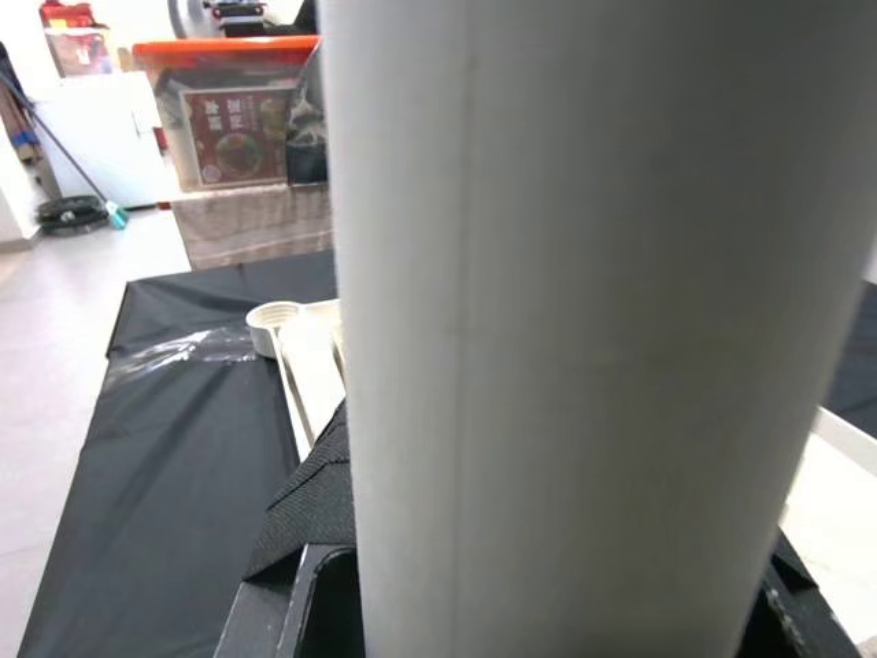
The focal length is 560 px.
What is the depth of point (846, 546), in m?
0.310
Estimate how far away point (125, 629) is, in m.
0.307
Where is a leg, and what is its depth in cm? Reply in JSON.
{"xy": [548, 344], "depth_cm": 4.4}
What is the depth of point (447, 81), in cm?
3.9
